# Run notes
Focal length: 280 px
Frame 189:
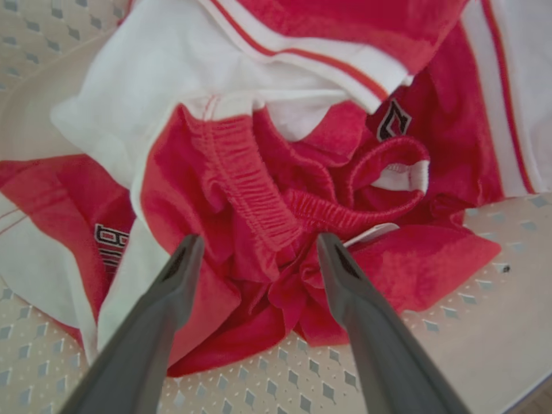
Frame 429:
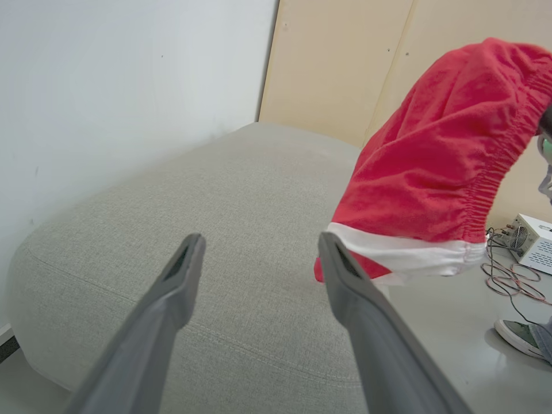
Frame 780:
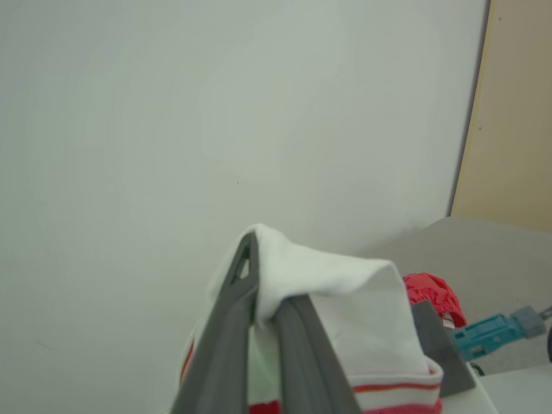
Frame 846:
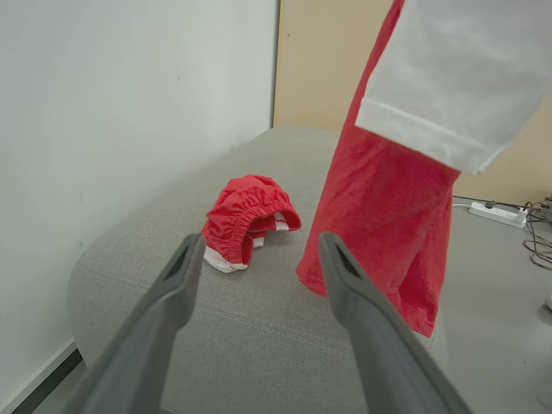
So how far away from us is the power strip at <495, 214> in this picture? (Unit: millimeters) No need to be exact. 1347
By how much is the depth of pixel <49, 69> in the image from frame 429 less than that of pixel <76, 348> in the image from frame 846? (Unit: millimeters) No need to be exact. 104
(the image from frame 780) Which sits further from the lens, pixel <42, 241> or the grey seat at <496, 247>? grey seat at <496, 247>
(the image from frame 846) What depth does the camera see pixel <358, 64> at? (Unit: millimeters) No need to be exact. 1324
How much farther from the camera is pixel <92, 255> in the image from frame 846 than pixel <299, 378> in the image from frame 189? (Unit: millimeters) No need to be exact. 269
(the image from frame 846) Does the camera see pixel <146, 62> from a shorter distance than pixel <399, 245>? no
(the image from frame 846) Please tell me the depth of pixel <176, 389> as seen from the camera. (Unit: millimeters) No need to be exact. 369
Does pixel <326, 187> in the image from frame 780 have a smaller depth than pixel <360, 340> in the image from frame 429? no
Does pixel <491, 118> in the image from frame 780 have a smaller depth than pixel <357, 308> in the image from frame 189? no
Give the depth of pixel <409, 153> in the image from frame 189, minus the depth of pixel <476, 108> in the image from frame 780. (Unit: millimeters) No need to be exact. -1183
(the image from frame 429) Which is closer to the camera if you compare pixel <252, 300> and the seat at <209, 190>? pixel <252, 300>
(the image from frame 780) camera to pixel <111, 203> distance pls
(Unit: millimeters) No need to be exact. 464
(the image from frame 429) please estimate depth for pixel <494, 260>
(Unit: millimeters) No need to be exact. 1277
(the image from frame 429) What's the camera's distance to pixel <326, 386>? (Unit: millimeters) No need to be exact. 294
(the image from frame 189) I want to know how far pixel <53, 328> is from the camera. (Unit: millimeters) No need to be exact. 142
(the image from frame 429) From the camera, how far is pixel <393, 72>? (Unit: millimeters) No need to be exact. 1316
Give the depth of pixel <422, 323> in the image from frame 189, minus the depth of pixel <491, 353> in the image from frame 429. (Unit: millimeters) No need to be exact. -654
